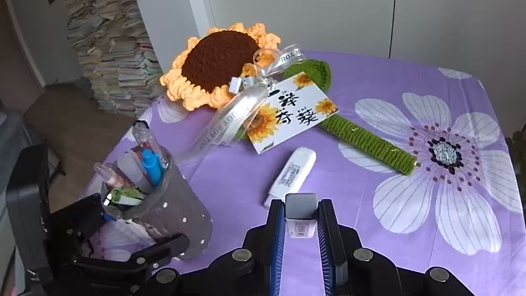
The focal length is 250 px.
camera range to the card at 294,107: 0.309 m.
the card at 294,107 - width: 0.104 m.
